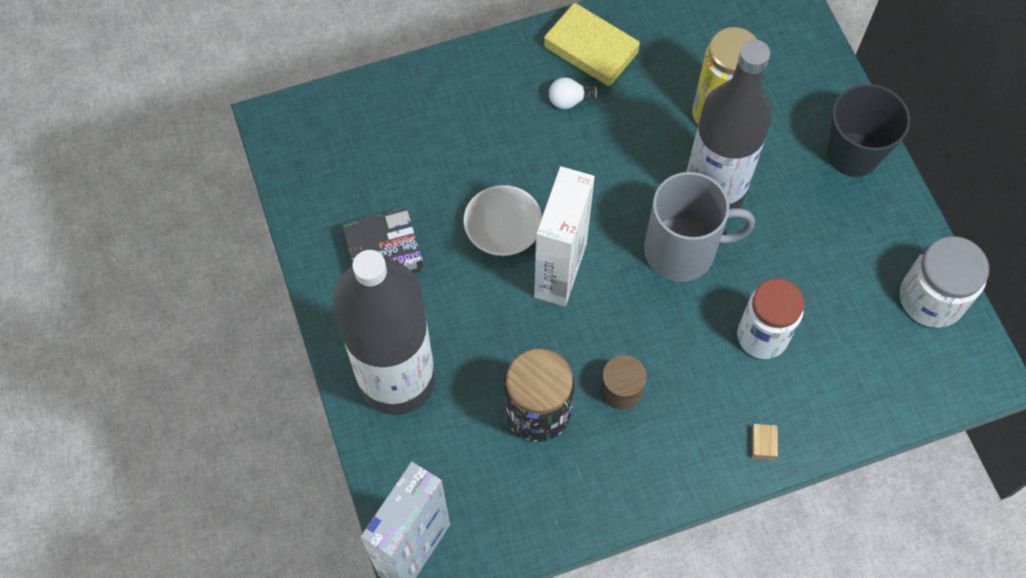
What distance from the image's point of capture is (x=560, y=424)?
142.0cm

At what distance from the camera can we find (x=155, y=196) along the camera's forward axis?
234.7 centimetres

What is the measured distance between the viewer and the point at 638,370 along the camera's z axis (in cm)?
144.1

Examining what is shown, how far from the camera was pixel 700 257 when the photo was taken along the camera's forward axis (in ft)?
4.85

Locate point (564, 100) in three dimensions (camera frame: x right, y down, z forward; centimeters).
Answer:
(6.4, -23.3, 160.4)

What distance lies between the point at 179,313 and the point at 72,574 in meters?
0.47

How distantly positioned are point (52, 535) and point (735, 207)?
1.25 m

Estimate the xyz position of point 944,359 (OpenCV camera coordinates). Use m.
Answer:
(0.499, 0.081, 1.496)

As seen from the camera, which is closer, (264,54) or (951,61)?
(951,61)

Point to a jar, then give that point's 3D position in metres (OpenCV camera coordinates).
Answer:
(944, 282), at (0.477, -0.008, 1.431)

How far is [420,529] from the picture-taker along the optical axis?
1283 mm

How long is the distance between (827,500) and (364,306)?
114.9 cm

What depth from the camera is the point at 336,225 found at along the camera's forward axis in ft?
5.14

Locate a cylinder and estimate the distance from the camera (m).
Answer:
[623,382], 1.436 m

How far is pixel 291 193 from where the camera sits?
1.58 m

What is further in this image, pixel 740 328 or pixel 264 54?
pixel 264 54

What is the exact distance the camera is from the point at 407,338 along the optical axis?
4.210ft

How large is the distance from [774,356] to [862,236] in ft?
0.65
